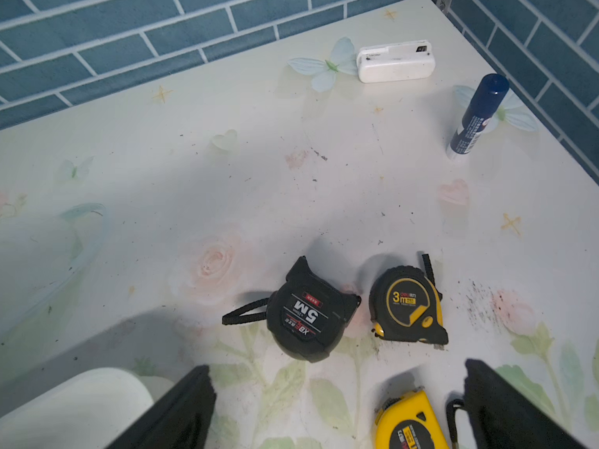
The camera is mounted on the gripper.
(1) What's the distance to the black tape measure at pixel (x=404, y=296) from the camera position? Round it.
Solution: 23 cm.
(2) In the left-right direction, how far is the black tape measure at pixel (x=404, y=296) from the fingers? Round it.
Solution: 6 cm right.
